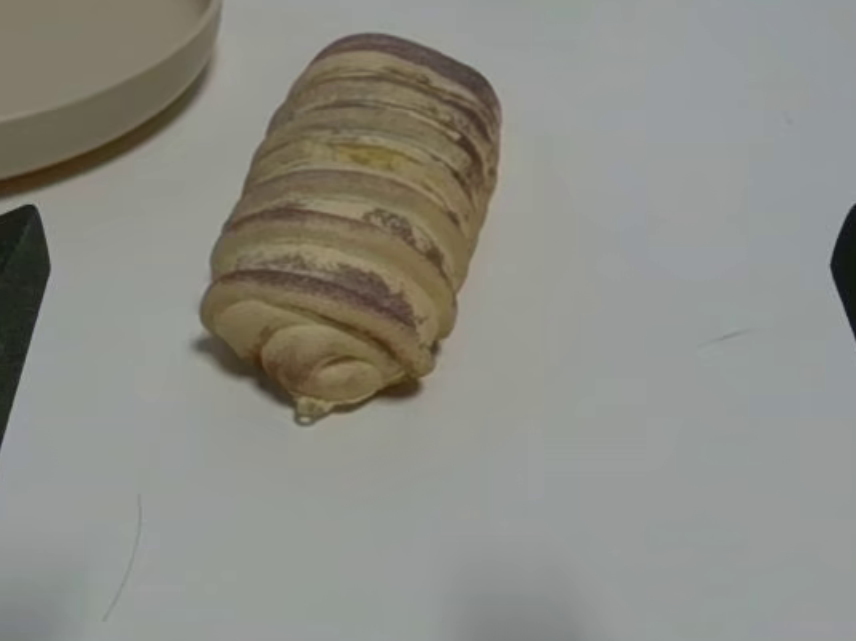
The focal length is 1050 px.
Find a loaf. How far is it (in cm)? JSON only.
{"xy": [343, 254], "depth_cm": 24.9}
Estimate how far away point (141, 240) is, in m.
0.319
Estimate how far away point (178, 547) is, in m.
0.230
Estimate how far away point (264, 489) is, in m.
0.243
